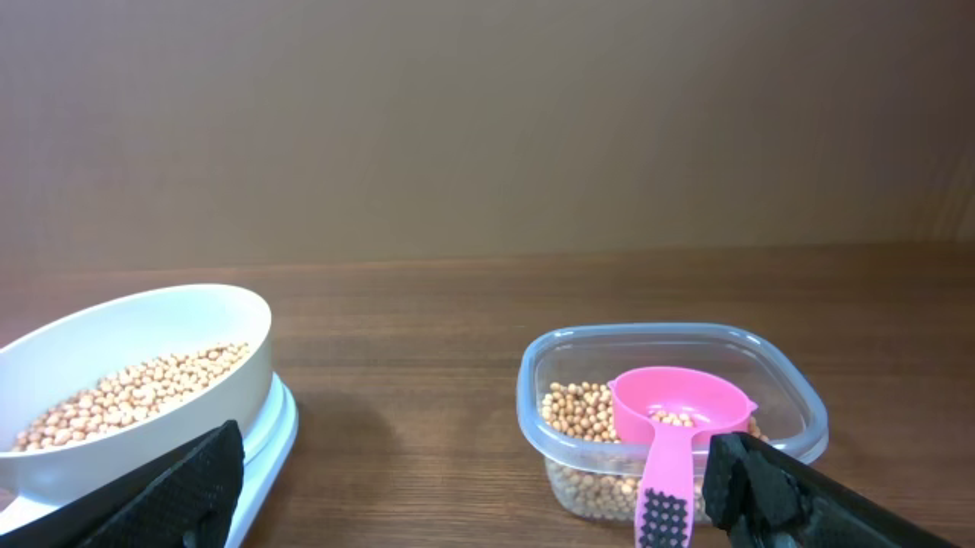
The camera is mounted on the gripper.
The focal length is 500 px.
How far does the bowl at <576, 355> sit to either side of the jaws?
Answer: Looks like 62 millimeters right.
Q: lateral offset of the pink plastic scoop from the end effector's fingertips.
Answer: Approximately 121 millimeters right.
Depth of the bowl at <576, 355> from the viewer?
Answer: About 333 millimeters from the camera.
